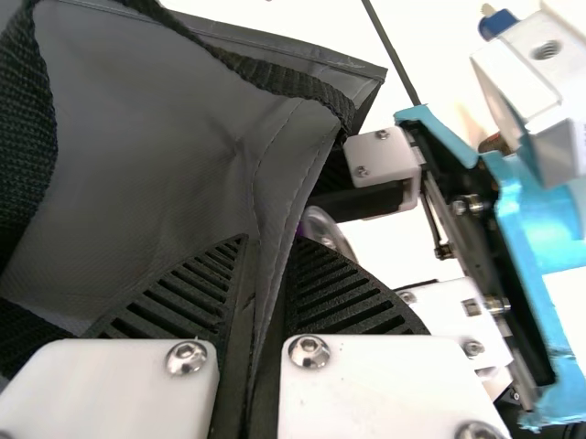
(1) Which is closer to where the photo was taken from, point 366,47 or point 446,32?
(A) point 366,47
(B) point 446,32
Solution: A
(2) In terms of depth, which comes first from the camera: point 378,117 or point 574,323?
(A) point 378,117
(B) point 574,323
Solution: A
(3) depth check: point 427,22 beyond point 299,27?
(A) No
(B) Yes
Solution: B
